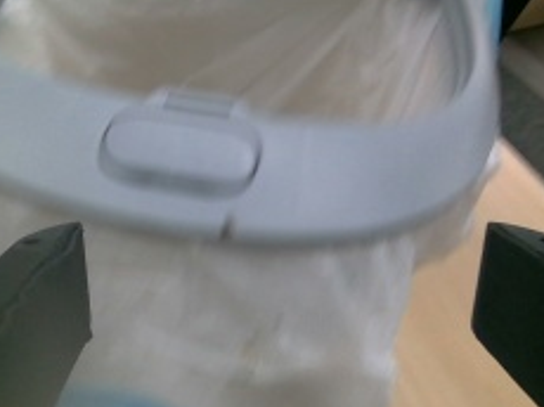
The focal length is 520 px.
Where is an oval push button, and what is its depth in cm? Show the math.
Location: (192, 157)
Endpoints: (104, 152), (256, 157)
Apparent size = √((256 - 104)² + (157 - 152)²) = 152 px
Real size ≈ 3.9 cm
Depth = focal length · real size / apparent size = 520 · 3.9 / 152 = 13.3 cm
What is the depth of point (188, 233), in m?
0.128
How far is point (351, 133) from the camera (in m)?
0.142
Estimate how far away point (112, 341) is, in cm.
16.5
